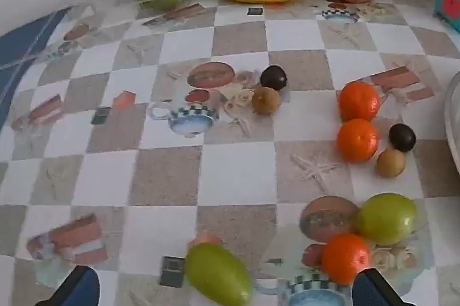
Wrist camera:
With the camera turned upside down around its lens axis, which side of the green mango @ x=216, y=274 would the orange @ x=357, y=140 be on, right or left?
left
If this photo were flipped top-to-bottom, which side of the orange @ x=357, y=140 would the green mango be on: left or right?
left
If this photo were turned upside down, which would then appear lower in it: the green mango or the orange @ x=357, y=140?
the orange
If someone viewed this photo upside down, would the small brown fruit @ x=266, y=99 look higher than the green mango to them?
no
